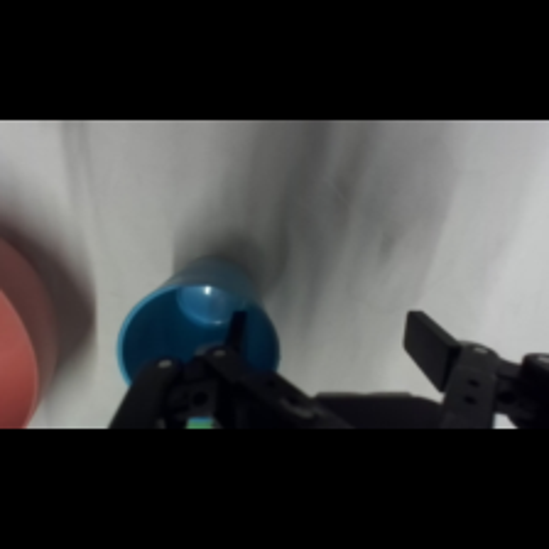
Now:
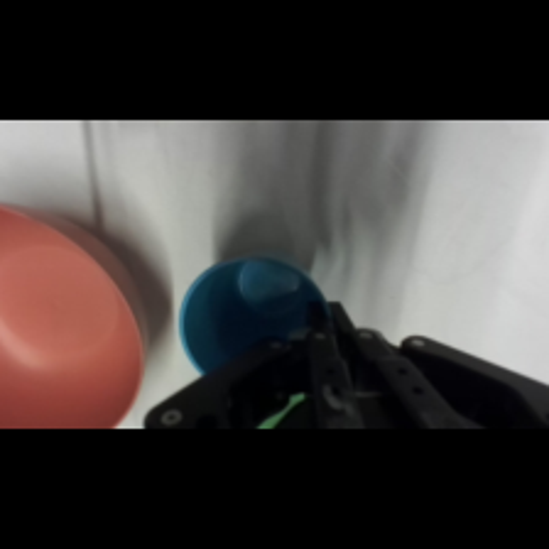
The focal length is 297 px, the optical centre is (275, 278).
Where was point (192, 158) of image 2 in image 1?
[120, 161]
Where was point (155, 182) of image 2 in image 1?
[78, 184]
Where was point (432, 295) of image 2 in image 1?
[372, 323]
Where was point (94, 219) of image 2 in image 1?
[7, 217]
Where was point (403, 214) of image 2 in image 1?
[344, 239]
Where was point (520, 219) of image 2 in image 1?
[462, 253]
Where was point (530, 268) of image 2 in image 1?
[470, 302]
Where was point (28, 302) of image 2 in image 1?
out of view
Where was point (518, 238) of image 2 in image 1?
[459, 272]
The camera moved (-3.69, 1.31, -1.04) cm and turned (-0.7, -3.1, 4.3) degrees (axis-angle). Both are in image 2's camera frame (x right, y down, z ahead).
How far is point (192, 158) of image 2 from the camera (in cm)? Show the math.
In image 1: (120, 161)
Lens distortion: small
With the camera's turn undone = (120, 161) rotated by (0.7, 3.1, -4.3) degrees = (131, 171)
Disparity in x = 131 - 192 = -61 px
Pixels from centre = 131 - 275 = -144 px
Depth = (focal length * move right - pixels from centre * move ahead) / disparity = (297 * (-3.69) - (-144) * (-1.04)) / (-61) = (-1095.93 - 149.76) / (-61) = -1245.69 / (-61) = 20.4 cm
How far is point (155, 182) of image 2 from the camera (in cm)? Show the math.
In image 1: (78, 184)
Lens distortion: small
With the camera's turn undone = (78, 184) rotated by (0.7, 3.1, -4.3) degrees = (93, 197)
Disparity in x = 93 - 155 = -62 px
Pixels from centre = 93 - 275 = -182 px
Depth = (focal length * move right - pixels from centre * move ahead) / disparity = (297 * (-3.69) - (-182) * (-1.04)) / (-62) = (-1095.93 - 189.28) / (-62) = -1285.21 / (-62) = 20.7 cm
